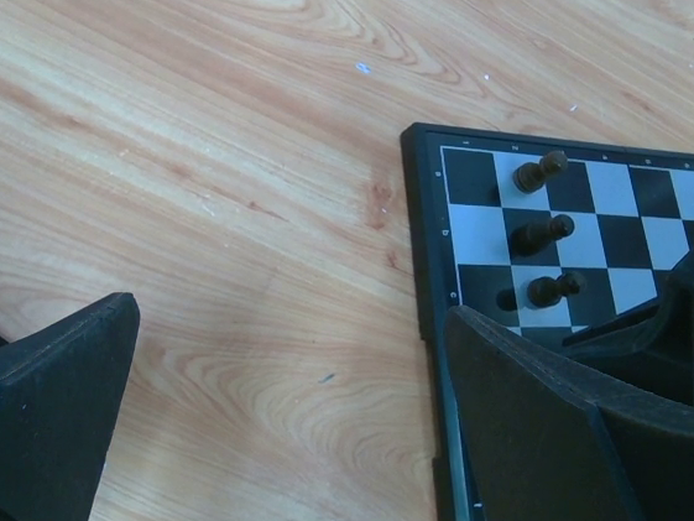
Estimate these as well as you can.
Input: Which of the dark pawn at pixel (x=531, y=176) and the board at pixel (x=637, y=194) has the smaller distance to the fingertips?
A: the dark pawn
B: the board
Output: A
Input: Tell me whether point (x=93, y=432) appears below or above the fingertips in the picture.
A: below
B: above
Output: A
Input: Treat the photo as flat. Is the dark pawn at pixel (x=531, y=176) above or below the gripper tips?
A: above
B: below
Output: A
